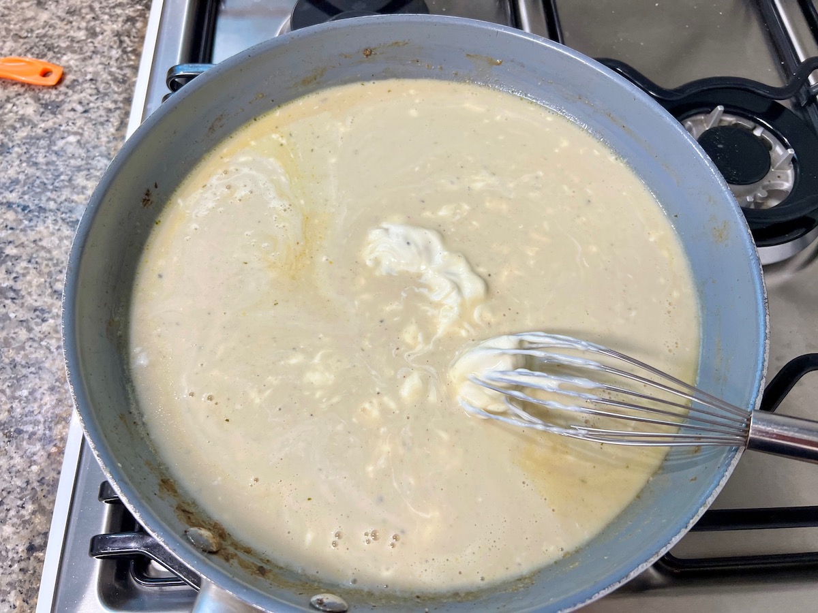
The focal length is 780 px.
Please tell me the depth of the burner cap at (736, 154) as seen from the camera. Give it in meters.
Somewhere near 0.385 meters.
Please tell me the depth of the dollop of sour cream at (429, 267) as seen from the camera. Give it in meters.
Somewhere near 0.370 meters.
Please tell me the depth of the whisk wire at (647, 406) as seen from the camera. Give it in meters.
Somewhere near 0.348 meters.
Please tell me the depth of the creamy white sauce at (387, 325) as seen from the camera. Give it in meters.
Somewhere near 0.360 meters.
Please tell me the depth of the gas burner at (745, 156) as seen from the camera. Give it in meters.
Somewhere near 0.384 meters.
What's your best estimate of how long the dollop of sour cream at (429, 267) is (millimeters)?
I'd put the dollop of sour cream at (429, 267) at 61 millimeters.
